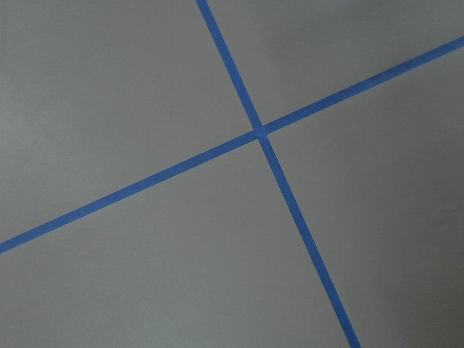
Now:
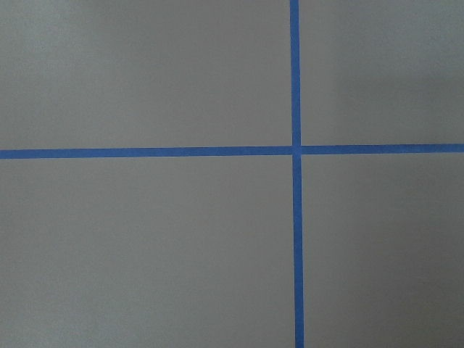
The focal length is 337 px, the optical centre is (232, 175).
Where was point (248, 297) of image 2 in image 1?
[274, 299]
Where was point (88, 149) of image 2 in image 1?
[57, 219]
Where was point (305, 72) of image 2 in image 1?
[235, 50]
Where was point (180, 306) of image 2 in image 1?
[211, 334]
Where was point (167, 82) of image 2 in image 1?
[104, 120]
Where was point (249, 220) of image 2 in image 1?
[243, 221]
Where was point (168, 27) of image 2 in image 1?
[82, 66]
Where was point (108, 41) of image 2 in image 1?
[31, 106]
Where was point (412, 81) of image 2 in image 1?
[350, 9]
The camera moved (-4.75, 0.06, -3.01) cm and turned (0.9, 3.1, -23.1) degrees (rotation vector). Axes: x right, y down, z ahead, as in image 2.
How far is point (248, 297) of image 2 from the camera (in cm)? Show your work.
Same point in image 1: (274, 299)
Lens distortion: small
Corrected for the turn = (274, 299) rotated by (-0.9, -3.1, 23.1) degrees = (203, 308)
Disparity in x = 203 - 248 = -45 px
Pixels from centre = 203 - 232 = -29 px
Depth = (focal length * move right - pixels from centre * move ahead) / disparity = (337 * (-4.75) - (-29) * (-3.01)) / (-45) = (-1600.75 - 87.29) / (-45) = -1688.04 / (-45) = 37.5 cm
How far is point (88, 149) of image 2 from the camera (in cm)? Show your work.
Same point in image 1: (57, 219)
Lens distortion: small
Corrected for the turn = (57, 219) rotated by (-0.9, -3.1, 23.1) degrees = (29, 147)
Disparity in x = 29 - 88 = -59 px
Pixels from centre = 29 - 232 = -203 px
Depth = (focal length * move right - pixels from centre * move ahead) / disparity = (337 * (-4.75) - (-203) * (-3.01)) / (-59) = (-1600.75 - 611.03) / (-59) = -2211.78 / (-59) = 37.5 cm
